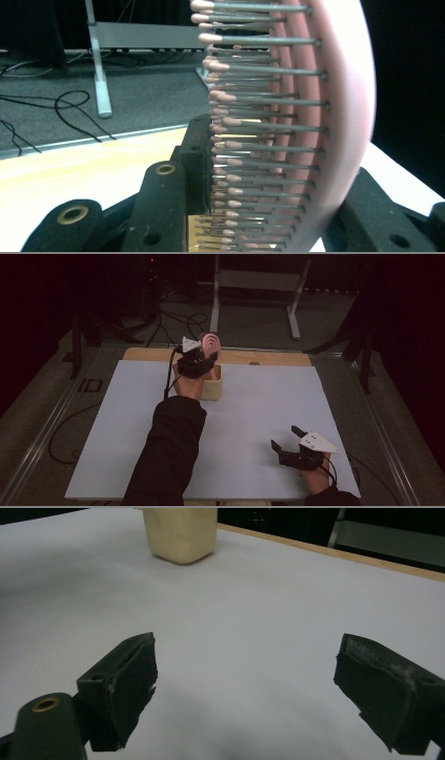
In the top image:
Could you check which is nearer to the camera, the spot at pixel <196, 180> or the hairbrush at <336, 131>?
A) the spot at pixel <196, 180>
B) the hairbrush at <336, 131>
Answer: B
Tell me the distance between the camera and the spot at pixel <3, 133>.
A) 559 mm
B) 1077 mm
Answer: B
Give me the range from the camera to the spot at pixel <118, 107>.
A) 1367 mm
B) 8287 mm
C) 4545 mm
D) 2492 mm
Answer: A
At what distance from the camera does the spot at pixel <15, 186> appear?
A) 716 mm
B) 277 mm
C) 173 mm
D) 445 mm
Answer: B
